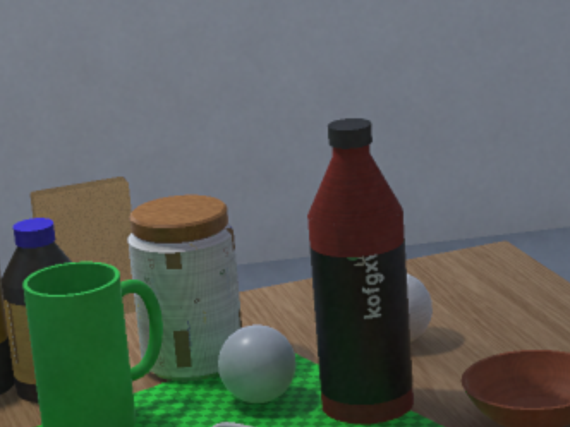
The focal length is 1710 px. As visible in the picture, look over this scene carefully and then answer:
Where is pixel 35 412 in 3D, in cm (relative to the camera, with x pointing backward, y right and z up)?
(-126.1, -18.5, -14.8)

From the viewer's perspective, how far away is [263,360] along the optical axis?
121.4 centimetres

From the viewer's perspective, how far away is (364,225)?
1152mm

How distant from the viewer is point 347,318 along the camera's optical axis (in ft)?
3.852

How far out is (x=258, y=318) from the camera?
4.610ft

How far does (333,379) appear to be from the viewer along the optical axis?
119.7 cm

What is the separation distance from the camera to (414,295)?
1303 millimetres

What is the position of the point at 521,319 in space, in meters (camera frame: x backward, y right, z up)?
(-1.360, 0.188, -0.085)

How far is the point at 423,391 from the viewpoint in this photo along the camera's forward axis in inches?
49.00

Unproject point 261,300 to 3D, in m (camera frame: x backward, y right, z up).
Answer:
(-1.441, -0.020, -0.074)

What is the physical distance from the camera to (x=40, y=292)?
121.6cm

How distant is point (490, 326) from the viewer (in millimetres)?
1351
